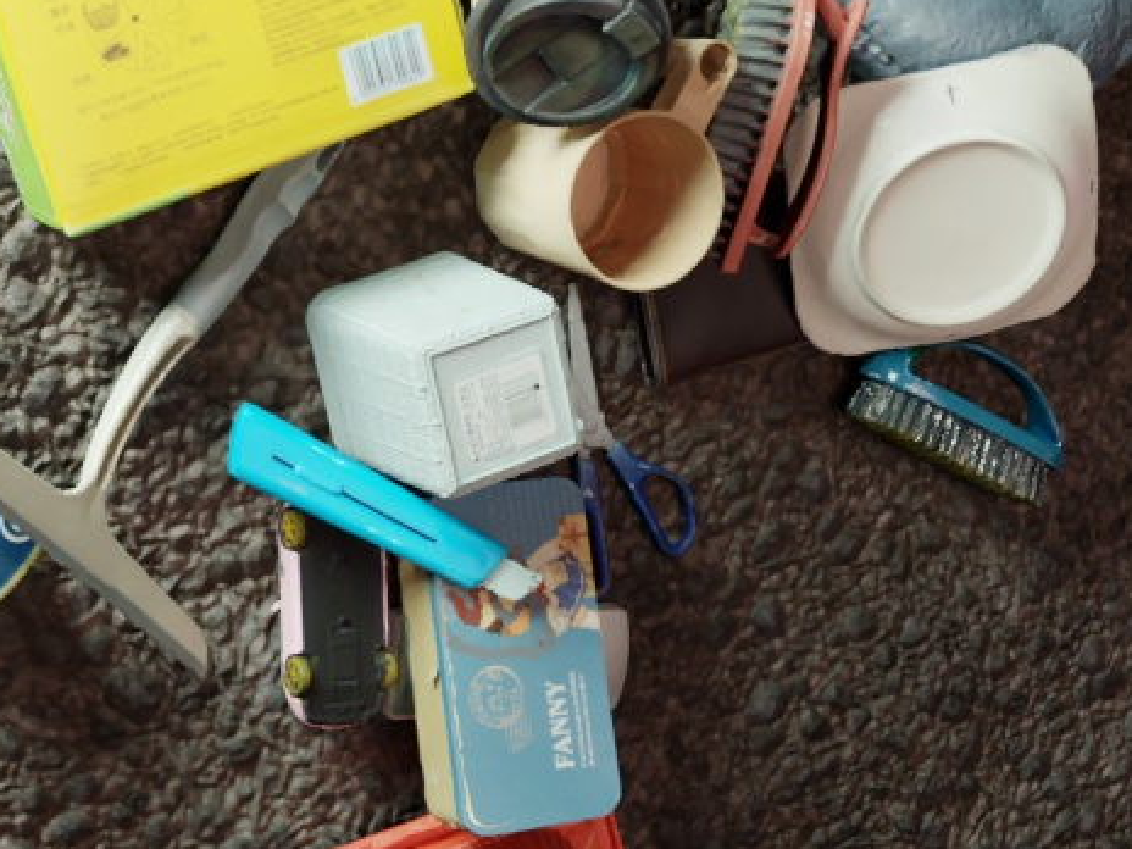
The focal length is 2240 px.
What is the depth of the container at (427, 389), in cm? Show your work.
Opposite edges: (316, 373), (568, 373)
Physical span ≈ 11.9 cm
Apparent span = 568 - 316 = 252 px
Distance = focal length * physical span / apparent span = 2240 * 11.9 / 252 = 105.8 cm
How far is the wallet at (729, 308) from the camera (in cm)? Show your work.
Opposite edges: (638, 335), (791, 289)
Physical span ≈ 8.3 cm
Apparent span = sqrt((791 - 638)^2 + (335 - 289)^2) = 160 px
Distance = focal length * physical span / apparent span = 2240 * 8.3 / 160 = 116.2 cm
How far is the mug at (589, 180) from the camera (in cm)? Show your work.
Opposite edges: (474, 168), (721, 170)
Physical span ≈ 11.8 cm
Apparent span = sqrt((721 - 474)^2 + (170 - 168)^2) = 247 px
Distance = focal length * physical span / apparent span = 2240 * 11.8 / 247 = 107.0 cm
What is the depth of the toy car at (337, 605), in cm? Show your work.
Opposite edges: (320, 520), (327, 729)
Physical span ≈ 10.2 cm
Apparent span = sqrt((327 - 320)^2 + (729 - 520)^2) = 209 px
Distance = focal length * physical span / apparent span = 2240 * 10.2 / 209 = 109.3 cm
